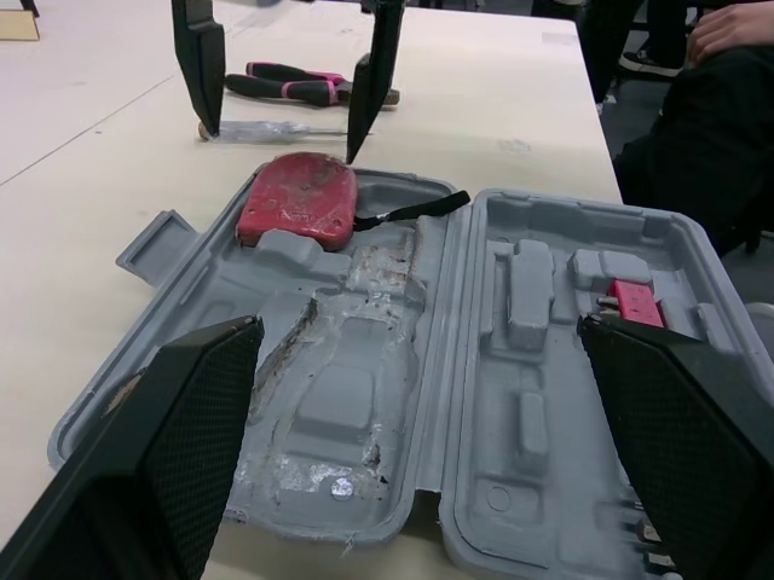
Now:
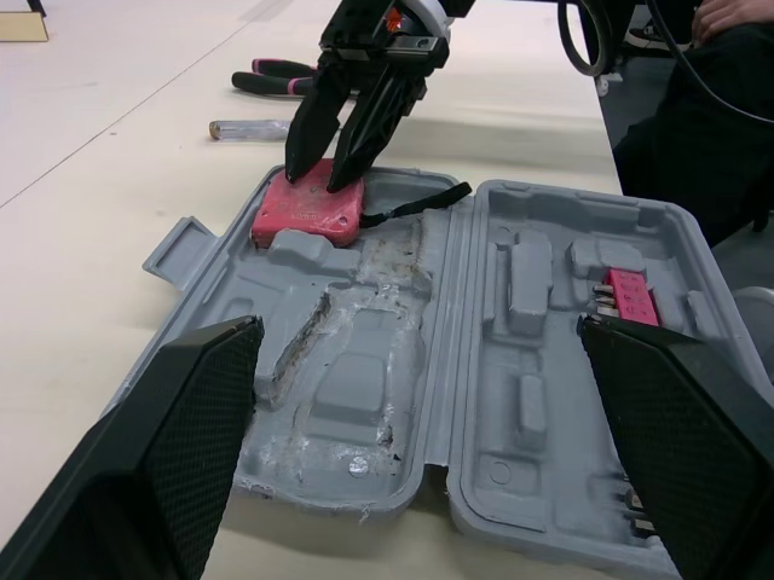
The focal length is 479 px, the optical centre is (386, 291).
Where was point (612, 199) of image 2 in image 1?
[615, 209]
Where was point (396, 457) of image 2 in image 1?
[383, 479]
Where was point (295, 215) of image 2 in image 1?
[285, 214]
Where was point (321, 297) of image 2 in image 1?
[307, 303]
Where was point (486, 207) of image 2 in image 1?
[484, 216]
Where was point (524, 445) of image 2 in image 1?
[524, 468]
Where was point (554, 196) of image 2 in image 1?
[555, 205]
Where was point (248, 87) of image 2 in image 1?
[241, 90]
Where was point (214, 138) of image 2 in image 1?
[204, 138]
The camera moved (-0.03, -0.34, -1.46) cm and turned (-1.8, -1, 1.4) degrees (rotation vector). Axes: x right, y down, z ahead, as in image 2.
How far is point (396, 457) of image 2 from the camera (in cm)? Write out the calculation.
Match in image 1: (383, 479)
Lens distortion: small
With the camera's turn undone = (383, 479) rotated by (1.8, 1, -1.4) degrees = (396, 462)
Disparity in y = 462 - 457 = 5 px, too small to triangulate
Depth by eye: about 17.7 cm
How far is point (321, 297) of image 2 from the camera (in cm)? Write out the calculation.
Match in image 1: (307, 303)
Lens distortion: small
With the camera's turn undone = (307, 303) rotated by (1.8, 1, -1.4) degrees = (316, 290)
Disparity in y = 290 - 297 = -7 px, too small to triangulate
Depth by eye: about 22.7 cm
